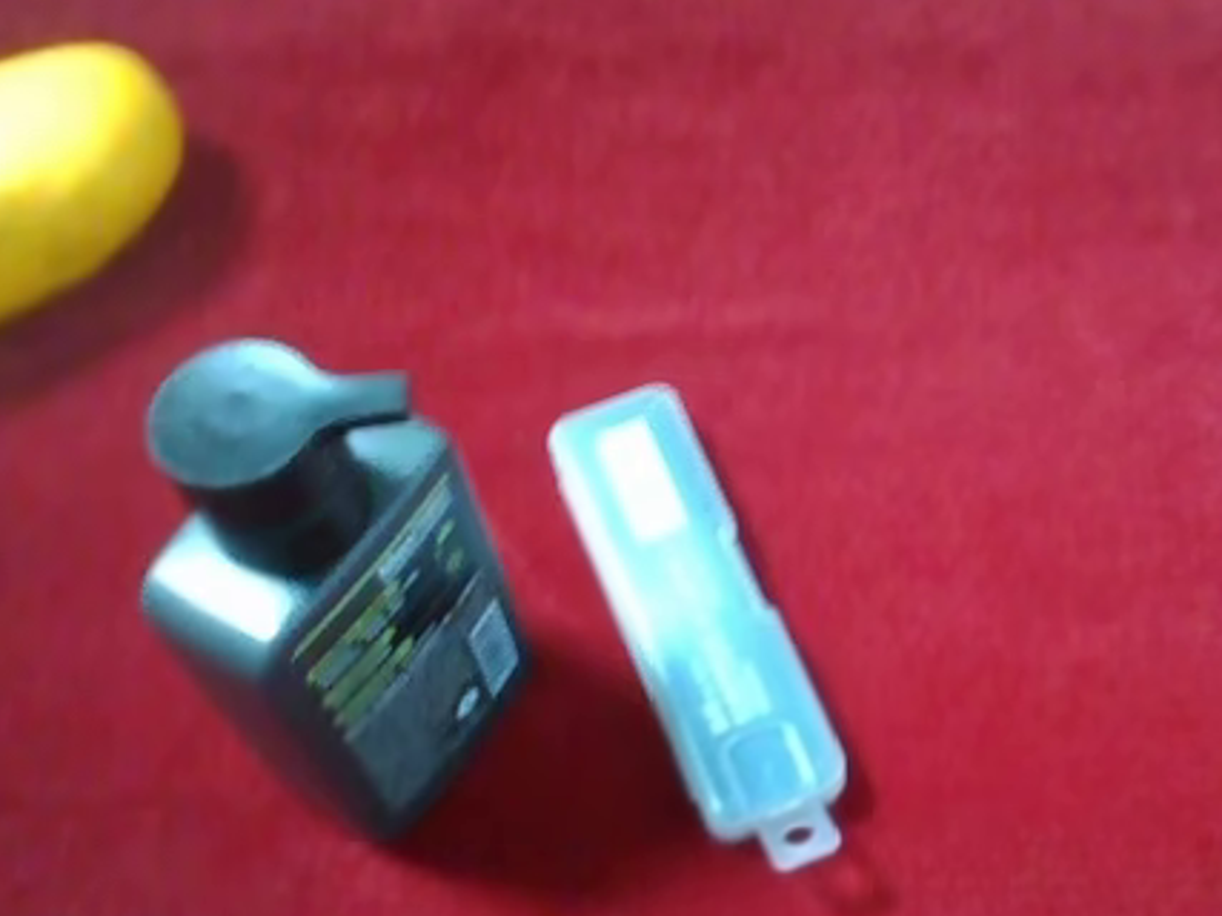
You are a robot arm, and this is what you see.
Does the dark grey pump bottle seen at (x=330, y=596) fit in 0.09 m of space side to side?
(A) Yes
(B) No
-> A
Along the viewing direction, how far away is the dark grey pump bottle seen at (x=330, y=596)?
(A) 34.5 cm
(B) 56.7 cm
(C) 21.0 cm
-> A
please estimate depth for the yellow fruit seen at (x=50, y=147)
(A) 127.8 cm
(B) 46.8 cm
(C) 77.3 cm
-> B
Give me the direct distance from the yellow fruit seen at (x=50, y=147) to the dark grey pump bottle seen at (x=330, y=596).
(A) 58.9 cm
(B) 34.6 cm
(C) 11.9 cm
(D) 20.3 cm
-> D
